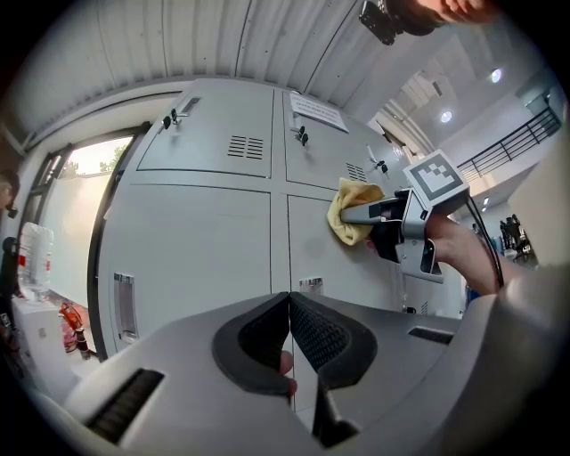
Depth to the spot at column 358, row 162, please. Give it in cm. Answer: About 35.4 cm
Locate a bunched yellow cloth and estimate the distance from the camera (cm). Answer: column 337, row 217, 23.1 cm
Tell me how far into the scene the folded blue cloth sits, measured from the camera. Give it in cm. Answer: I don't see a folded blue cloth.
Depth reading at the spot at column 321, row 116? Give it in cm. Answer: About 37.2 cm
